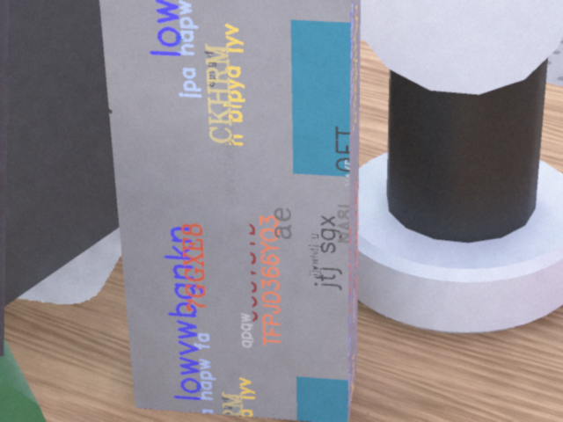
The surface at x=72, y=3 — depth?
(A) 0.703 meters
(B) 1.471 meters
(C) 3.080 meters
(A) 0.703 meters
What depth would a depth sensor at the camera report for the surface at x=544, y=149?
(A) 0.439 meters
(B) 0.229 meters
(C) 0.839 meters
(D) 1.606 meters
(C) 0.839 meters
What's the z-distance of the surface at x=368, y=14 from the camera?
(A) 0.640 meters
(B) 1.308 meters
(A) 0.640 meters
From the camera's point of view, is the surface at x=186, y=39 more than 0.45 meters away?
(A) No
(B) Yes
(B) Yes
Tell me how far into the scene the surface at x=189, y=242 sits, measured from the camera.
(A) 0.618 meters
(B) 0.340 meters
(A) 0.618 meters
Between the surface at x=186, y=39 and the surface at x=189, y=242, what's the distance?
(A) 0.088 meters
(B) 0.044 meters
(A) 0.088 meters
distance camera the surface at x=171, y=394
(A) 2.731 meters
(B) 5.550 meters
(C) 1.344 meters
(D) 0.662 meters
(D) 0.662 meters
